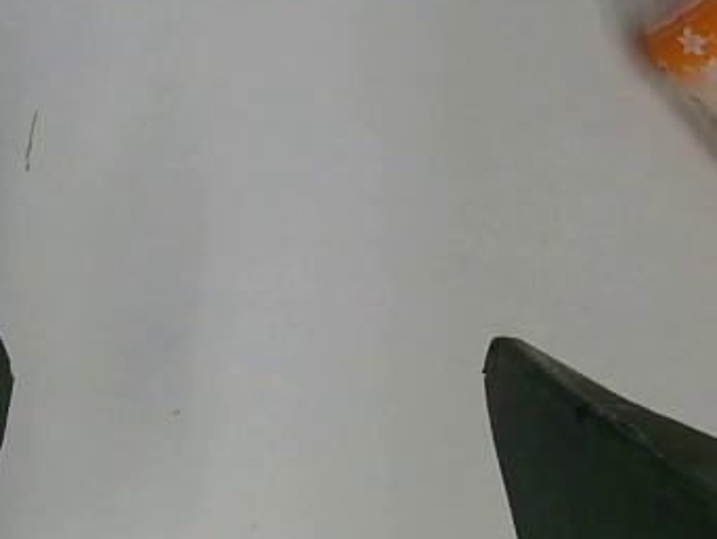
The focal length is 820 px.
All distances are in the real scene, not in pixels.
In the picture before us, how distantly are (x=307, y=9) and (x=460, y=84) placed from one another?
0.085 m

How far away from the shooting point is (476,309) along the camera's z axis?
0.394 m

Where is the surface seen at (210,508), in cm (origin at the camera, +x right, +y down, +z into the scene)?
(-5.9, 9.6, 32.4)

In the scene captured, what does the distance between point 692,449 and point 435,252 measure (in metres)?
0.293

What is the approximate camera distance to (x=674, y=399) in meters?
0.436

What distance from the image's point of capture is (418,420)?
37.1 cm

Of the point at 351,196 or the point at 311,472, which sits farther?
the point at 351,196

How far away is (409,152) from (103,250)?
153 mm

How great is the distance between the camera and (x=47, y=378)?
304 mm

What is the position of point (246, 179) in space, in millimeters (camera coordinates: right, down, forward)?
(-49, -39, 354)

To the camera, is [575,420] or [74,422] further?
[74,422]

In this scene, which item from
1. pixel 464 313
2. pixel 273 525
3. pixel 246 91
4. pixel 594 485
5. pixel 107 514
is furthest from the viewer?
pixel 464 313

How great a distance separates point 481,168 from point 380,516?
0.171 metres

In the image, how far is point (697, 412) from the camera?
0.441 m

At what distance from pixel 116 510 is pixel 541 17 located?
0.323 m

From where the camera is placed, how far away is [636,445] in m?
0.098

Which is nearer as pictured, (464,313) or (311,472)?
(311,472)

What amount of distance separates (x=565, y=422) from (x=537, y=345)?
29.6cm

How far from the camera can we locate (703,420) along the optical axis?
442 millimetres

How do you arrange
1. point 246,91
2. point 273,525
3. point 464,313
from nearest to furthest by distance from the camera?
point 273,525, point 246,91, point 464,313

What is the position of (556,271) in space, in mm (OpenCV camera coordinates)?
(96, 1, 418)

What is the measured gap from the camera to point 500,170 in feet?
1.357

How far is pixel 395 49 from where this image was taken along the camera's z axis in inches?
15.72
